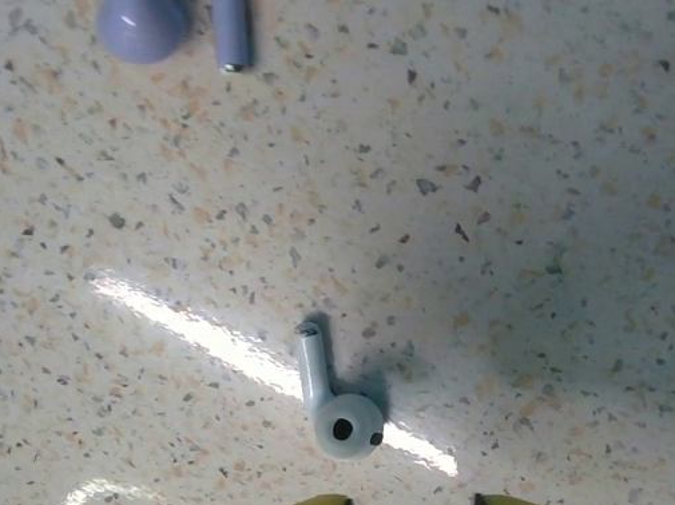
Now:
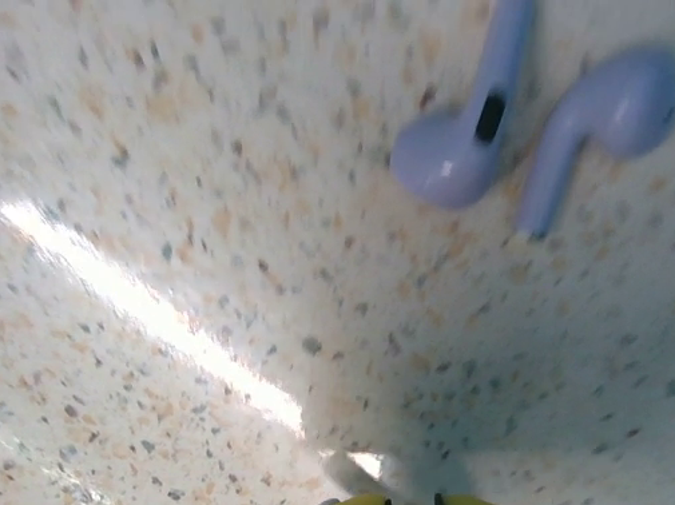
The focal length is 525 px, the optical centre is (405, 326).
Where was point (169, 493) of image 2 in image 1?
[57, 384]
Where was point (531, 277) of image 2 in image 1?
[260, 112]
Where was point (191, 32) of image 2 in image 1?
out of view
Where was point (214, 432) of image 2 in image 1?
[71, 320]
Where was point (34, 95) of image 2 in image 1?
out of view
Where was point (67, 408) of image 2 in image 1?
out of view
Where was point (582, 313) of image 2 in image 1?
[315, 134]
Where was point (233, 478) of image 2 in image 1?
[99, 360]
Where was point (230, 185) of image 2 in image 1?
[12, 100]
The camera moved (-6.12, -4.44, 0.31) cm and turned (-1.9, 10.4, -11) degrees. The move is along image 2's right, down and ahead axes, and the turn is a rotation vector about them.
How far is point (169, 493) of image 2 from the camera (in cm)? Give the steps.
Same point in image 1: (57, 384)
Lens distortion: small
Without the rotation = (57, 384) rotated by (1.9, -10.4, 11) degrees = (-104, 286)
Shift in x = -104 − 169 = -273 px
Pixels from centre = -104 − 405 = -509 px
Depth = (focal length × move right − pixels from centre × move ahead) / shift = (525 × (-6.12) − (-509) × 0.31) / (-273) = (-3213 − (-157.79)) / (-273) = -3055.21 / (-273) = 11.2 cm
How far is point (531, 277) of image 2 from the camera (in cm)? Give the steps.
Same point in image 1: (260, 112)
Lens distortion: small
Without the rotation = (260, 112) rotated by (1.9, -10.4, 11) degrees = (199, 42)
Shift in x = 199 − 531 = -332 px
Pixels from centre = 199 − 405 = -206 px
Depth = (focal length × move right − pixels from centre × move ahead) / shift = (525 × (-6.12) − (-206) × 0.31) / (-332) = (-3213 − (-63.86)) / (-332) = -3149.14 / (-332) = 9.5 cm
